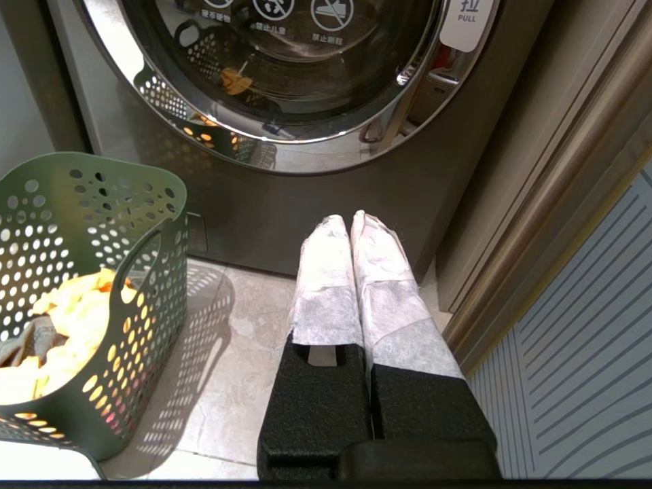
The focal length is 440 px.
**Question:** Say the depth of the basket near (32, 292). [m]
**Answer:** The camera is 0.695 metres from the basket near (32, 292).

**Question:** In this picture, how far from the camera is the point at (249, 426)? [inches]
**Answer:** Roughly 28.1 inches.

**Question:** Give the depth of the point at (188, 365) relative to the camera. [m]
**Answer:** Approximately 0.768 metres.

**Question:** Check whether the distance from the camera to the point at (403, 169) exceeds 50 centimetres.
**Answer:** Yep

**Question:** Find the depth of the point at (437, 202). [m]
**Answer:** The point at (437, 202) sits about 0.738 metres away.

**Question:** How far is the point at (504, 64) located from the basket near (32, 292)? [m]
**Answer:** That's roughly 0.777 metres.

